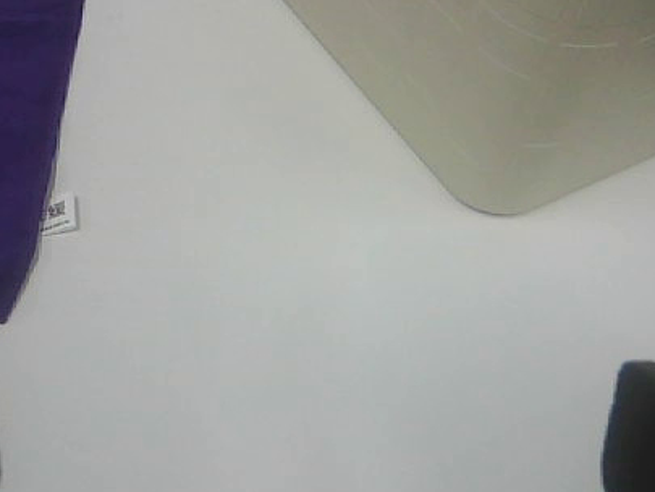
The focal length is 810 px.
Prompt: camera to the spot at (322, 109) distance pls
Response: 49.3 cm.

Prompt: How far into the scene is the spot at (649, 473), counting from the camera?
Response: 11.1 cm.

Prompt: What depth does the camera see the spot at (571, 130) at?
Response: 39.9 cm.

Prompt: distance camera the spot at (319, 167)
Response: 46.5 cm.

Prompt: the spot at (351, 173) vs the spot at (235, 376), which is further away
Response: The spot at (351, 173).

